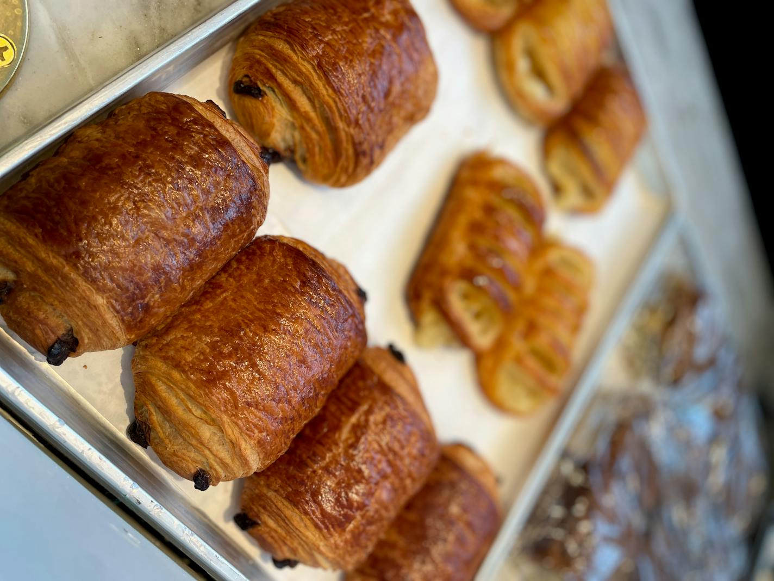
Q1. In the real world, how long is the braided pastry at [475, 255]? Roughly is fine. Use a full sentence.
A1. Measured end to end, the braided pastry at [475, 255] is approximately 114 millimetres.

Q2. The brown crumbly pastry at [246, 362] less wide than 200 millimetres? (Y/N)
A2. Y

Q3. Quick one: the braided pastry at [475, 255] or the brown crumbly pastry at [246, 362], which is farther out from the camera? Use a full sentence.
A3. Comparing the brown crumbly pastry at [246, 362] with the braided pastry at [475, 255], the object at greater depth is the braided pastry.

